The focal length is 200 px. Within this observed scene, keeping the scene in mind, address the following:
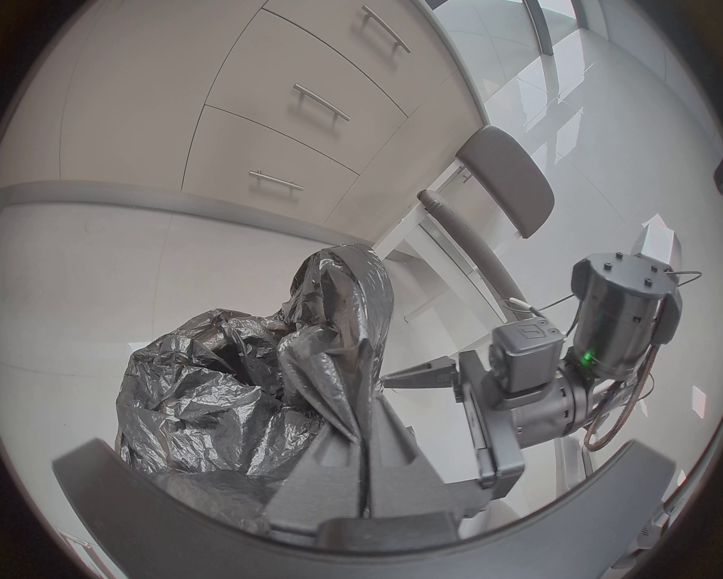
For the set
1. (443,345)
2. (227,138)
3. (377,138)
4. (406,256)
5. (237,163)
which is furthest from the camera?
(406,256)

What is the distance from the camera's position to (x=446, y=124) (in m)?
0.468

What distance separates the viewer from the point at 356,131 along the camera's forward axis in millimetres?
420

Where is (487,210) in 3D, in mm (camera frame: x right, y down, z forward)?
(720, -456, 950)

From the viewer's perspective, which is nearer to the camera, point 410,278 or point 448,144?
point 448,144

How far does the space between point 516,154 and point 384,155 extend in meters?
0.439

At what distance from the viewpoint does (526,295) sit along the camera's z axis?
0.811 m

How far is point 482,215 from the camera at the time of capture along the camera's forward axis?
97.4 centimetres

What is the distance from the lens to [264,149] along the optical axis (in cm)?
37.2

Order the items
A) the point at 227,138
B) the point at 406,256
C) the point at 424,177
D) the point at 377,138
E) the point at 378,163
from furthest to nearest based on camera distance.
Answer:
1. the point at 406,256
2. the point at 424,177
3. the point at 378,163
4. the point at 377,138
5. the point at 227,138

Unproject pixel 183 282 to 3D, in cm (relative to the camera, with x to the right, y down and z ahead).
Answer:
(-41.0, -1.9, 35.2)

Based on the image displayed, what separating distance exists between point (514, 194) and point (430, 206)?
47.6 centimetres

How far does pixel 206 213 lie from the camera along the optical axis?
47.1 centimetres

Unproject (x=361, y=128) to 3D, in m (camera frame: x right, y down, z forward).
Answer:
(0.000, -0.419, 0.416)

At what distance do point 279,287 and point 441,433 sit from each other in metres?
0.759

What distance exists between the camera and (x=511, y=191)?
1.639ft

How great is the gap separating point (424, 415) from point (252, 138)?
0.953 m

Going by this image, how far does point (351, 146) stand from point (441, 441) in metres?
0.997

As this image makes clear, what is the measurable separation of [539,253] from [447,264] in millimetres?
864

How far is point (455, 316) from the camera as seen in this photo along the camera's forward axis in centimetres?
109.2

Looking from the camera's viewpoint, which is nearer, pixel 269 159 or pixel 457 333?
pixel 269 159

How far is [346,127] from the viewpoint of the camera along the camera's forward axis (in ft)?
1.318
